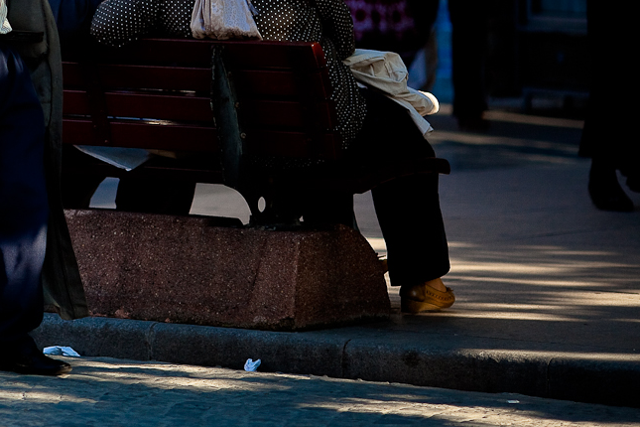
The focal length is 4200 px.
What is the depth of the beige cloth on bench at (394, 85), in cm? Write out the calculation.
Edges: (345, 59), (432, 130)
Physical span ~ 33.2 cm
Span in the image = sqrt((432 - 345)**2 + (130 - 59)**2) = 112 px
Distance = focal length * physical span / span in the image = 4200 * 33.2 / 112 = 1245.0 cm
